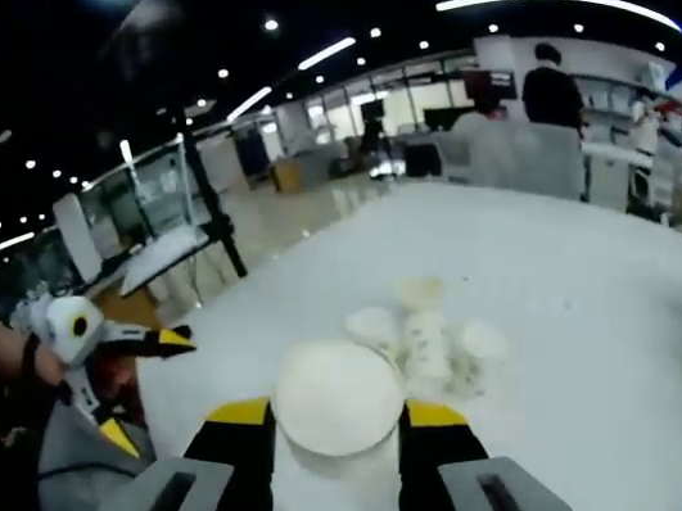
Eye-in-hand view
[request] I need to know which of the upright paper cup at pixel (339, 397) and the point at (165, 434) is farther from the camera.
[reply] the point at (165, 434)
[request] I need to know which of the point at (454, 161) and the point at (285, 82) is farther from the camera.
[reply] the point at (285, 82)
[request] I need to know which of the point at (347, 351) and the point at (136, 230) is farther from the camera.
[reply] the point at (136, 230)
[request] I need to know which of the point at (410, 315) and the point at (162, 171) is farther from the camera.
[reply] the point at (162, 171)
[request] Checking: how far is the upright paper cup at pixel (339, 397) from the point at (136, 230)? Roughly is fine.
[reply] around 605 centimetres
